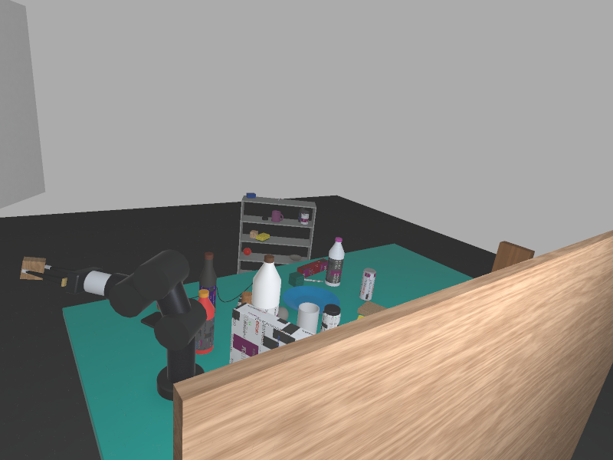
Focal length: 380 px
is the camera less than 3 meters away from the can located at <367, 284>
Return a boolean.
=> True
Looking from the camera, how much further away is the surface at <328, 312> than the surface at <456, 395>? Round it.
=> 0.6 meters
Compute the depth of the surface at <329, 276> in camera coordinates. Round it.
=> 1.7 meters
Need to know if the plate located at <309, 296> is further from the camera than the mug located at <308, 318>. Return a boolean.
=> True
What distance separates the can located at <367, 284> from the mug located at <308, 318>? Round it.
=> 0.4 meters
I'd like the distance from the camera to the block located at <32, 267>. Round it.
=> 1.0 meters
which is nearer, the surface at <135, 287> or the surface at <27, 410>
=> The surface at <135, 287>
